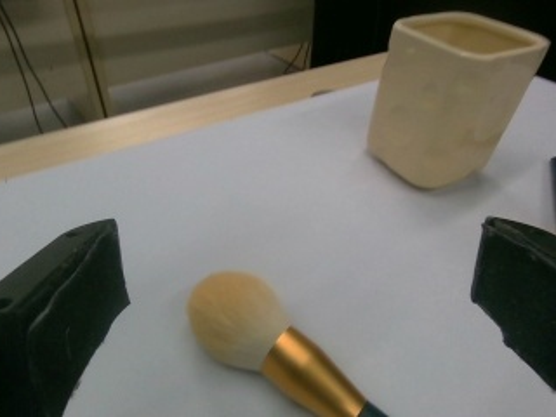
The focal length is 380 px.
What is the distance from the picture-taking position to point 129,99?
1500mm

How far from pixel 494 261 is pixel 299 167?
23.9cm

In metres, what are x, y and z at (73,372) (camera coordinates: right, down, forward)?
(-0.039, 0.031, 0.069)

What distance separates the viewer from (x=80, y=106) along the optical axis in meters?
1.324

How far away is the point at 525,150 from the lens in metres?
0.360

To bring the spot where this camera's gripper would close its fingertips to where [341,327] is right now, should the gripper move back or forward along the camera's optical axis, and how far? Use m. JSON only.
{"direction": "forward", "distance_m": 0.095}

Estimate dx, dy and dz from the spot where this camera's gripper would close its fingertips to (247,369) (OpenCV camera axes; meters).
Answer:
(-0.019, 0.070, 0.067)

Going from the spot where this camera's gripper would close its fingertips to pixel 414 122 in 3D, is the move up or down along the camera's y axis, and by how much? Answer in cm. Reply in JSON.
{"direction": "up", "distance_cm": 6.9}

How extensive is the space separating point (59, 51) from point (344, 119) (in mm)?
1171

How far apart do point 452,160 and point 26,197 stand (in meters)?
0.314

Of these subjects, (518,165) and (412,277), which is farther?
(518,165)

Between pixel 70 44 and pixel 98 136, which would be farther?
pixel 70 44

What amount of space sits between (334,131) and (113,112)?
4.144 ft

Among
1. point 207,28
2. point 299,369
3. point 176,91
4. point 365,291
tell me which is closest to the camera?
point 299,369

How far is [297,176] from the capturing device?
0.308 metres

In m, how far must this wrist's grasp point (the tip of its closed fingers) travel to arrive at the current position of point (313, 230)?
0.152

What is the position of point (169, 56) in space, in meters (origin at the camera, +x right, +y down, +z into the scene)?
(-0.411, -0.574, 1.403)

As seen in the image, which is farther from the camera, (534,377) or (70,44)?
(70,44)

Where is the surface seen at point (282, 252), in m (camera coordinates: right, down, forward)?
(0.003, 0.029, 0.247)

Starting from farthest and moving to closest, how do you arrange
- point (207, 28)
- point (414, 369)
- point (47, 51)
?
point (207, 28) > point (47, 51) > point (414, 369)

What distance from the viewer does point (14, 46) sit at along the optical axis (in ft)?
3.545

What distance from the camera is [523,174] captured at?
0.331 metres

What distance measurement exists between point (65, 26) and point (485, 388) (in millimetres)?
1387

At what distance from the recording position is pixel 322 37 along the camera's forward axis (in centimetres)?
129.4

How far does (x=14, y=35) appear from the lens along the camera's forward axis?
1.066 metres

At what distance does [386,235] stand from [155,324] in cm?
16.1

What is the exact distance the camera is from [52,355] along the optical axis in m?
0.063
